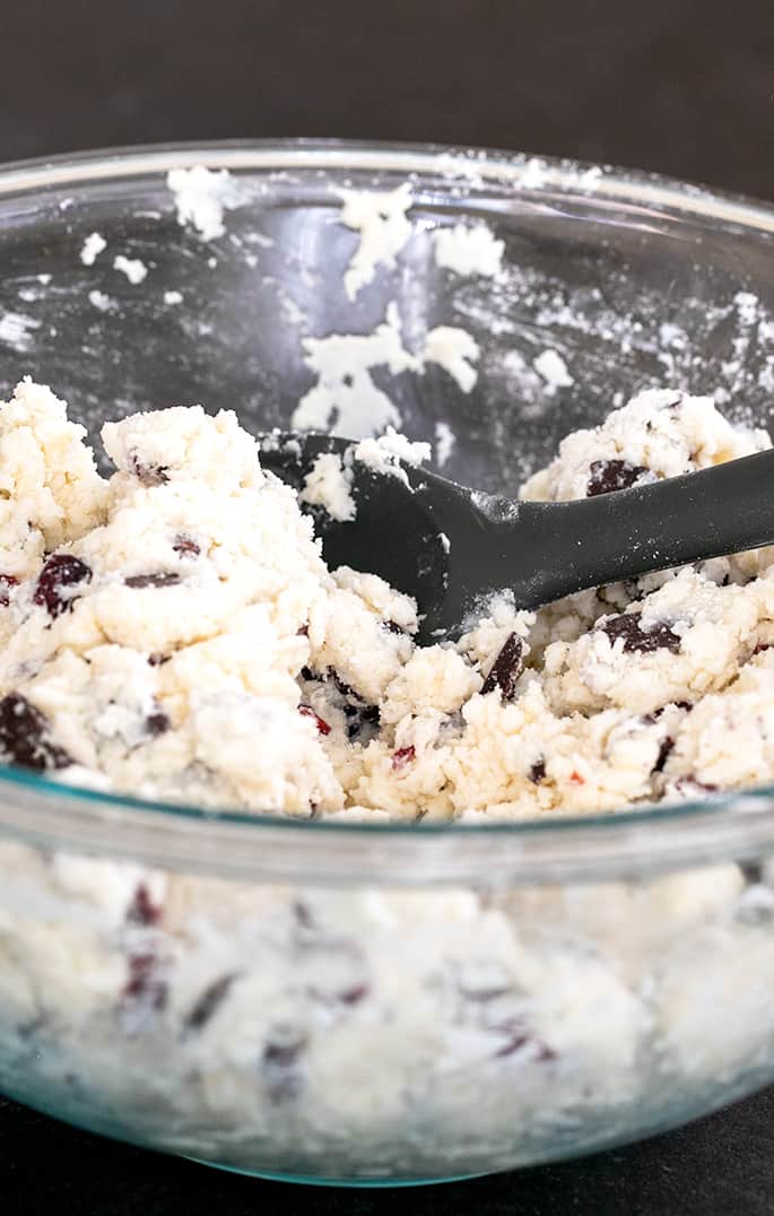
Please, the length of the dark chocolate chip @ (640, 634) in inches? 0.8
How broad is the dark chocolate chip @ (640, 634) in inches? 0.4
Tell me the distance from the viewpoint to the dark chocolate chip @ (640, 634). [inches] 22.6
